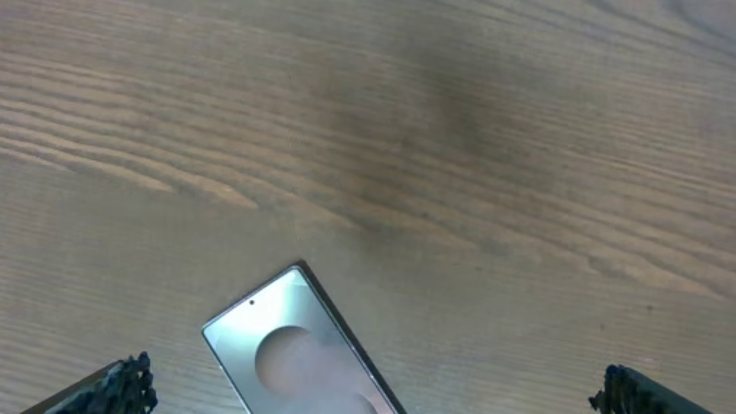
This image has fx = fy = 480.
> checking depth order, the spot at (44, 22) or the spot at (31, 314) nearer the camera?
spot at (31, 314)
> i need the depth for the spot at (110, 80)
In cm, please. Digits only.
36.4
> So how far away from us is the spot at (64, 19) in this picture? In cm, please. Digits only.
37.6
